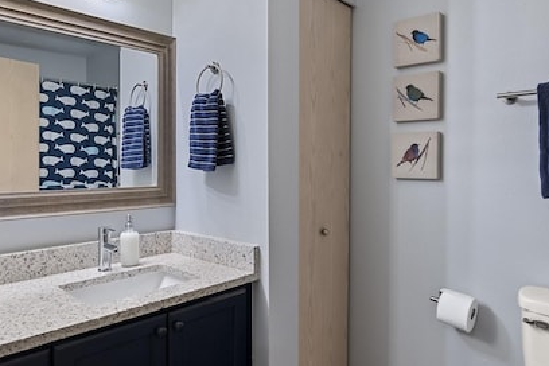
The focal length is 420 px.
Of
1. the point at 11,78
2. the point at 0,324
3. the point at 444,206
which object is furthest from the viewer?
the point at 444,206

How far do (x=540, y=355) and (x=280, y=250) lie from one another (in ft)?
3.26

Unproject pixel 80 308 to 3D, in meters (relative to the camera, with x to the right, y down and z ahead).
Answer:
(-0.61, 0.39, 1.34)

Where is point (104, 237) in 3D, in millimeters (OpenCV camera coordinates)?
(-717, 227, 1775)

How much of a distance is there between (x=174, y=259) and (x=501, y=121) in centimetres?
155

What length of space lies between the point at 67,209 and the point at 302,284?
3.51ft

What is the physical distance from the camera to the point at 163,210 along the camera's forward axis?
6.87 ft

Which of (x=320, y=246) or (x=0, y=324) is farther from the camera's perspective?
(x=320, y=246)

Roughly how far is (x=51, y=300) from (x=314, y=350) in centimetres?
119

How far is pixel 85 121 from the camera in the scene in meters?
1.82

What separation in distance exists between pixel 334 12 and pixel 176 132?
985 mm

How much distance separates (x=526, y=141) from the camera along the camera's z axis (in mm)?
1686

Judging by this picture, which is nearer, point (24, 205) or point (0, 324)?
point (0, 324)

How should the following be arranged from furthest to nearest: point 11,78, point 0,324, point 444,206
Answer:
point 444,206 → point 11,78 → point 0,324

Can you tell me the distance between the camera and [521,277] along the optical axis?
1.72m

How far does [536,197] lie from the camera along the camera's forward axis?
1.68m

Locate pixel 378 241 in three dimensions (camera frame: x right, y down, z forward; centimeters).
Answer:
(52, 29, 215)

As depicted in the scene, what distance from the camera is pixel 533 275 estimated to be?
5.56ft

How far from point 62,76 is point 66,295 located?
0.90 meters

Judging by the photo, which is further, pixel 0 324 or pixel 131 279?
pixel 131 279

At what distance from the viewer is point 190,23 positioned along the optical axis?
6.55 ft

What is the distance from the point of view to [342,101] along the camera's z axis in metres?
2.16

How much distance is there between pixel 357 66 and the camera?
7.16 feet
